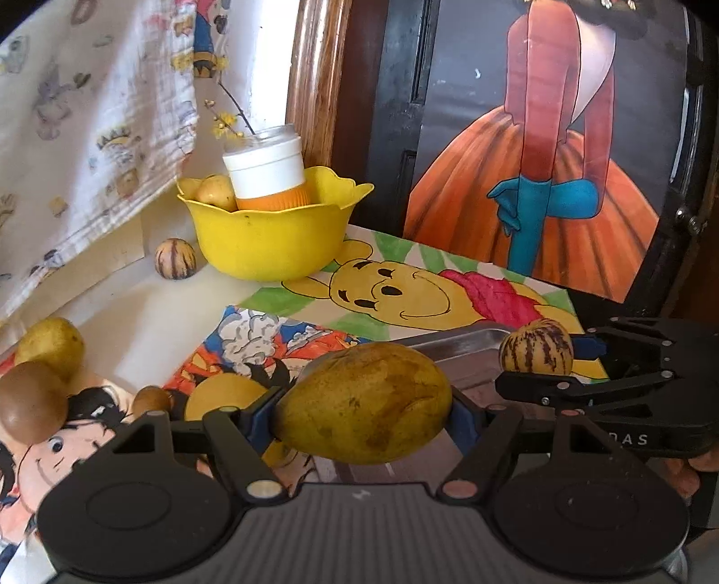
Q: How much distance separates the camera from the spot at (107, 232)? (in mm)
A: Roughly 241 mm.
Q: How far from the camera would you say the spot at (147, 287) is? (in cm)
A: Its depth is about 31.8 cm.
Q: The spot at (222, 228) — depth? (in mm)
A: 288 mm from the camera.
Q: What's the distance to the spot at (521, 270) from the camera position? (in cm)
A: 68.8 cm.
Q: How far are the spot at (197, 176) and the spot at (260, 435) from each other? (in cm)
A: Around 36.5 cm.
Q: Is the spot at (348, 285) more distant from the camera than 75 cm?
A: no
